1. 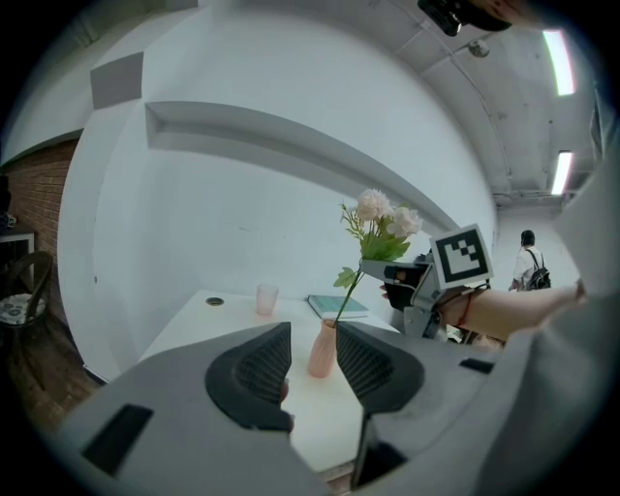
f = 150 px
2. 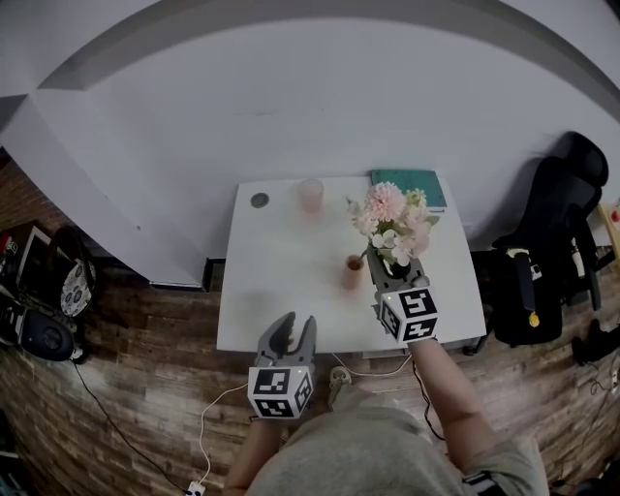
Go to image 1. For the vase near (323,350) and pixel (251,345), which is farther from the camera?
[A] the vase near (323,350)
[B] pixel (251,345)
[A] the vase near (323,350)
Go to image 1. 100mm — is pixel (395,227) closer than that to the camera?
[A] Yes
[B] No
[B] No
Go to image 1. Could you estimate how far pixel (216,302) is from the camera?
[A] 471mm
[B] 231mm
[A] 471mm
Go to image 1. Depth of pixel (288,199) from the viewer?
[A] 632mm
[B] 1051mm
[A] 632mm
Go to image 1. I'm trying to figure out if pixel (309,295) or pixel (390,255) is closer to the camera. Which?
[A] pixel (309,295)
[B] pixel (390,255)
[B] pixel (390,255)
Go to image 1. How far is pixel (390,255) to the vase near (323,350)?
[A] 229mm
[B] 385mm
[A] 229mm
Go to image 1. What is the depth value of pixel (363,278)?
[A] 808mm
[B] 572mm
[A] 808mm
